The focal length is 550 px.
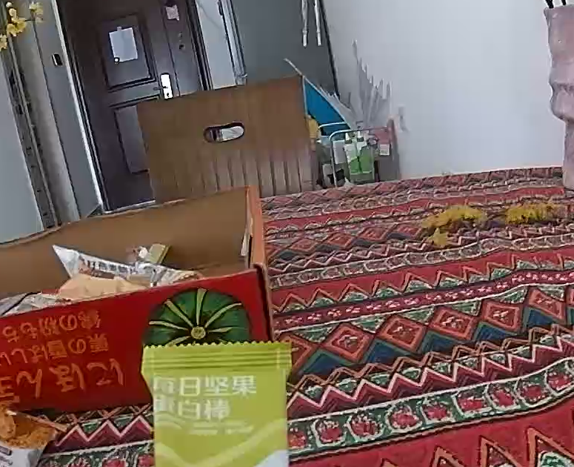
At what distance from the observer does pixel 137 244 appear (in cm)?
49.3

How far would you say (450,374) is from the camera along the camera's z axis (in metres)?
0.285

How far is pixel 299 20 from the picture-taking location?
3006 millimetres

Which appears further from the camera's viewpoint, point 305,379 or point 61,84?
point 61,84

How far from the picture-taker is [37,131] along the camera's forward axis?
3.604 meters

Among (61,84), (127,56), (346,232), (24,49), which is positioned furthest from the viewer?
(127,56)

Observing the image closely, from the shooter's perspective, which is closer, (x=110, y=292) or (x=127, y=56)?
(x=110, y=292)

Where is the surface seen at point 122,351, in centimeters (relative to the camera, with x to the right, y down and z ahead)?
(-8.8, 6.2, 28.1)

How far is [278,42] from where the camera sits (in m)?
3.042

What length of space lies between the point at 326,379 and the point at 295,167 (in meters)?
1.020

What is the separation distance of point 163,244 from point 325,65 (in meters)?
2.788

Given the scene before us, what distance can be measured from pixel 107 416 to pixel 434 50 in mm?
1512

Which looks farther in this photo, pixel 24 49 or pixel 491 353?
pixel 24 49

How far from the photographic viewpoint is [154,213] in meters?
0.488

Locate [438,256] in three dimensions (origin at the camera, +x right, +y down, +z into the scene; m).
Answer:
(0.130, 0.016, 0.464)

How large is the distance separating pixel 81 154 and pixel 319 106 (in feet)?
8.513

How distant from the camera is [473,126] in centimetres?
136.7

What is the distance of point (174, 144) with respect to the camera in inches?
50.31

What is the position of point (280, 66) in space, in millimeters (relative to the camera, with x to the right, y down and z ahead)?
(-19, -968, 3079)

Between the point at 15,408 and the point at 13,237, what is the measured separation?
3.037 meters

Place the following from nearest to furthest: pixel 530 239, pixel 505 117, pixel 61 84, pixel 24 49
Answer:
1. pixel 530 239
2. pixel 505 117
3. pixel 24 49
4. pixel 61 84

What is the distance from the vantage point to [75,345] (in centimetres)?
27.7

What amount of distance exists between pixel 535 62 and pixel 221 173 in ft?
2.442
